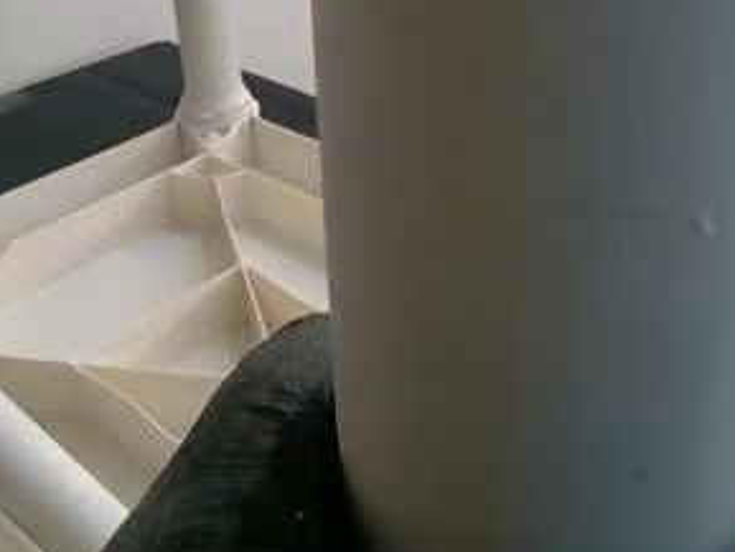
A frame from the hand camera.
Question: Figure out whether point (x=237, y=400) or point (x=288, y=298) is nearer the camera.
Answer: point (x=237, y=400)

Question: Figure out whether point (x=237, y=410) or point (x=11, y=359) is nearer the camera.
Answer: point (x=237, y=410)

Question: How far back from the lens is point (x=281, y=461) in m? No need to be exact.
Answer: Roughly 0.07 m from the viewpoint.

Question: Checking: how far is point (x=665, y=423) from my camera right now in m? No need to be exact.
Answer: I'd estimate 0.06 m.

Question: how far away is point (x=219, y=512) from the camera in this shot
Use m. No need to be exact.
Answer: Point (x=219, y=512) sits about 0.07 m away.

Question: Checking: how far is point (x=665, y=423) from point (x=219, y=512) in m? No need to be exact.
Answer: Estimated: 0.03 m.

